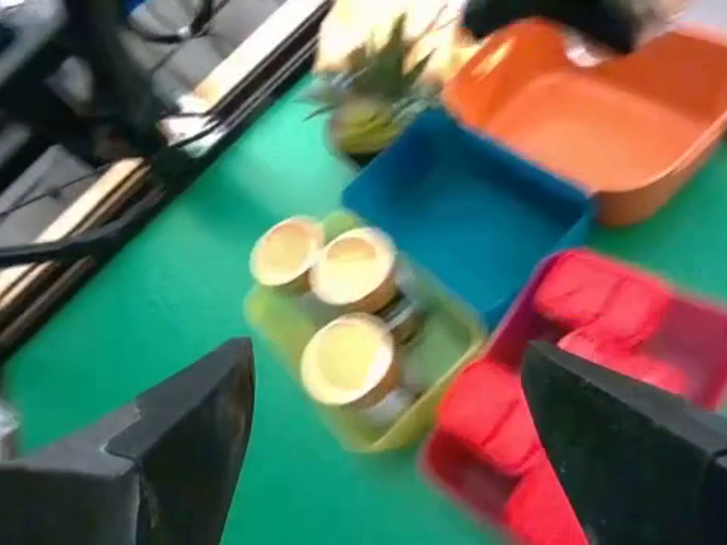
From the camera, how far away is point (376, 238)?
0.354 m

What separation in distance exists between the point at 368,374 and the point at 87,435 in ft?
0.839

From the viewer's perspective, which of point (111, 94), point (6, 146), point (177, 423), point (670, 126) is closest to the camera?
point (177, 423)

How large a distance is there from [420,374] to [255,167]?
1.163 feet

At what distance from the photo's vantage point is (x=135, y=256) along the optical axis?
0.628 m

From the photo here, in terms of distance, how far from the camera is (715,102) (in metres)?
0.396

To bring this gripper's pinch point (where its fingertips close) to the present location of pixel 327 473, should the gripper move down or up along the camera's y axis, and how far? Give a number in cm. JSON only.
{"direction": "down", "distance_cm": 14.7}

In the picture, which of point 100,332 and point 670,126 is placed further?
point 100,332

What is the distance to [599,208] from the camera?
380 mm

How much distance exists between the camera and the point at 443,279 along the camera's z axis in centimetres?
44.7

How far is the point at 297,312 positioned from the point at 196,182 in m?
0.292

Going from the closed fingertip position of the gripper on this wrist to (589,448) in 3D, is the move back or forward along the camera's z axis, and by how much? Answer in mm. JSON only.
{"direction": "back", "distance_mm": 26}

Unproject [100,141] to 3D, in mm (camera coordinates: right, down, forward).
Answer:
(-322, -161, 588)

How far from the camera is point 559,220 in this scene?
16.46 inches

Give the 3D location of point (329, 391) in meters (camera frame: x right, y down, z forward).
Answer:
(-0.022, 0.076, 0.314)

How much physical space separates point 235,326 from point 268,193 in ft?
0.560

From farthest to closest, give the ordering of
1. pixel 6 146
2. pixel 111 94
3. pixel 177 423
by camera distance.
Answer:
pixel 6 146
pixel 111 94
pixel 177 423

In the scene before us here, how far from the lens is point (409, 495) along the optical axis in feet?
1.226

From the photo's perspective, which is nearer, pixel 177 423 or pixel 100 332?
pixel 177 423

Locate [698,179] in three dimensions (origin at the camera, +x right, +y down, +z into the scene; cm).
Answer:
(27.3, -7.6, 40.6)

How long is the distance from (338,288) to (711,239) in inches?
11.34

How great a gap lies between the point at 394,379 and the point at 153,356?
1.090 ft

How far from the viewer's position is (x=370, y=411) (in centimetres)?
32.7

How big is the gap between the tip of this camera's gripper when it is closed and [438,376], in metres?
0.305

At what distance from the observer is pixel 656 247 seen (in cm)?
39.4

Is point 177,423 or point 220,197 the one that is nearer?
point 177,423

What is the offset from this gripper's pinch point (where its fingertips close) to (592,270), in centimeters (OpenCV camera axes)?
(13.8, -2.1, 20.4)
